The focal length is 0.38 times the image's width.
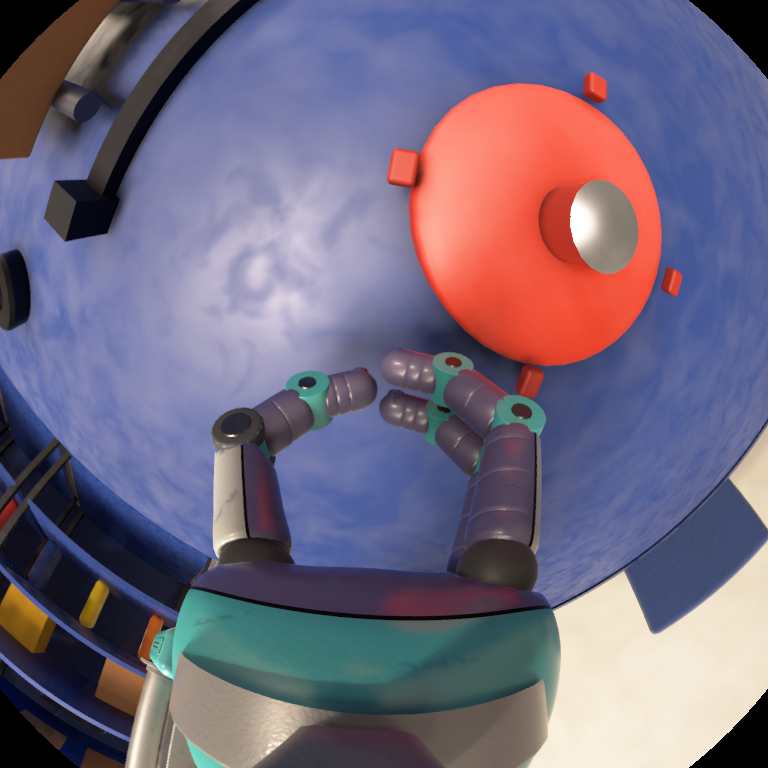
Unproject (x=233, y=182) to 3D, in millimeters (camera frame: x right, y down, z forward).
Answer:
(-72, -97, 106)

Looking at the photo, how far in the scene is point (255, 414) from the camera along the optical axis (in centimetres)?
8.3

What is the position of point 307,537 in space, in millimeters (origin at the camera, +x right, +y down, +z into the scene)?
(-67, 135, 230)

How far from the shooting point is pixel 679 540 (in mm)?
447

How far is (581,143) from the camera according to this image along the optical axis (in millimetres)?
76

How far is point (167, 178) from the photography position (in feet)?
0.33

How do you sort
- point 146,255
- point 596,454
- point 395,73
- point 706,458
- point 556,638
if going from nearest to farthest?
1. point 556,638
2. point 395,73
3. point 146,255
4. point 596,454
5. point 706,458

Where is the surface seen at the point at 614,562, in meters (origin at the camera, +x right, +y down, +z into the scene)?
(0.372, 0.288, 0.312)

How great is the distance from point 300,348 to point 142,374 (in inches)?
4.82

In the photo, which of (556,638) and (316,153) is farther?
(316,153)

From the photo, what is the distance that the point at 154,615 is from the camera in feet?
4.00

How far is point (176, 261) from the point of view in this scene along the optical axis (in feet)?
0.40

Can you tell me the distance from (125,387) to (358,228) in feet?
0.65

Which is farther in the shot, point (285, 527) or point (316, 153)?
point (316, 153)

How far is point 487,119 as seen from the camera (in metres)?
0.08

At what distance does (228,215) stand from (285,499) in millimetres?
193

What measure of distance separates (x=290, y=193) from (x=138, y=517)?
244.3 centimetres

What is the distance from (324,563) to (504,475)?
0.27 metres

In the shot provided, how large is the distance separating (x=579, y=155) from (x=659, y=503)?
0.40 metres

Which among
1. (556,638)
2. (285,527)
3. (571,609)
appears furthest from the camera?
(571,609)

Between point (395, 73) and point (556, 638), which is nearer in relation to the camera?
point (556, 638)

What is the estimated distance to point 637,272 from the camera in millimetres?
102

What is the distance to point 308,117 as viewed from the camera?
9.2 centimetres
